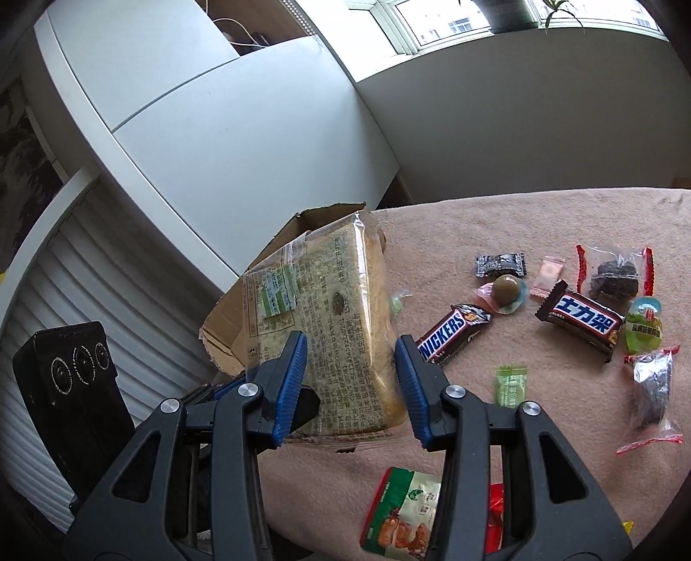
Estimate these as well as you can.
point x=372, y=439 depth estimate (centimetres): 9.3
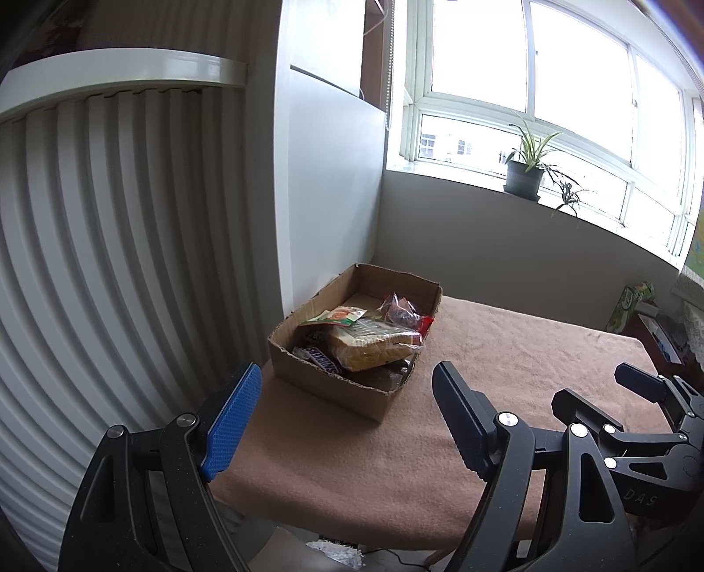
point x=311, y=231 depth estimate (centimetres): 43.4
